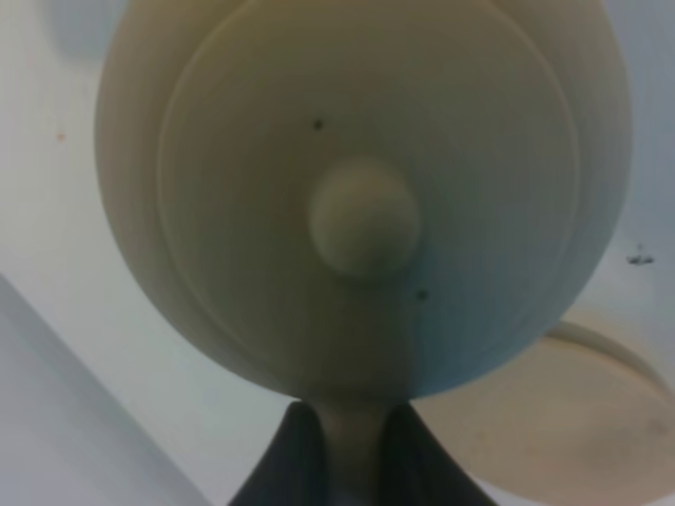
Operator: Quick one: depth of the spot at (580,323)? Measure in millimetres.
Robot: Approximately 249 millimetres.
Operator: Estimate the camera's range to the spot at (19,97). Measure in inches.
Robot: I'd say 10.3 inches.
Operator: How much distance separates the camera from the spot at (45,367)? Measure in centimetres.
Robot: About 38.3 centimetres from the camera.
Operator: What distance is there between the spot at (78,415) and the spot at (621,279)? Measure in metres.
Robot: The distance is about 0.331 metres.
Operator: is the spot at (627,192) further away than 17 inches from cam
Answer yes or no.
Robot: no
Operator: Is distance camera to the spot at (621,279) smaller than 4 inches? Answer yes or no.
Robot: no
